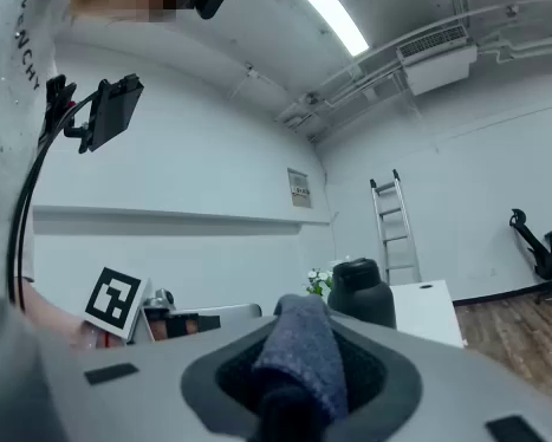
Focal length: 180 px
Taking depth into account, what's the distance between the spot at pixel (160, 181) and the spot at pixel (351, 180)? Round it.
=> 250 cm
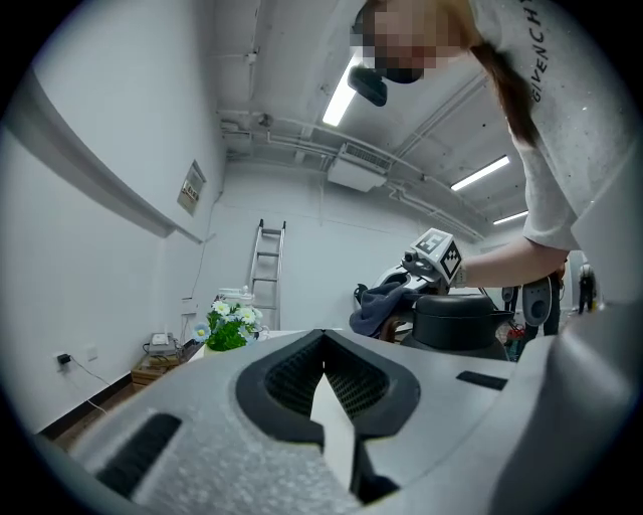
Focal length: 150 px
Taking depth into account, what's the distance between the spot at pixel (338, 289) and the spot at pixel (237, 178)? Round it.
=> 255 cm
